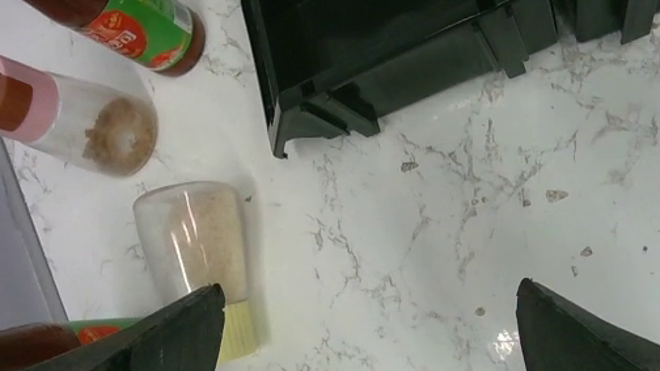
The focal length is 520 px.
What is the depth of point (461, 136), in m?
0.297
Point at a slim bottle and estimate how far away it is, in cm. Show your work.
Location: (92, 126)
Endpoints: (43, 151), (67, 78)
Span in pixels = sqrt((67 - 43)^2 + (151 - 78)^2) = 77 px
Real span ≈ 5.0 cm
Distance from the camera = focal length * real span / span in pixels = 520 * 5.0 / 77 = 33.8 cm
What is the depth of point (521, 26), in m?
0.237
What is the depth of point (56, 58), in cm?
43.6
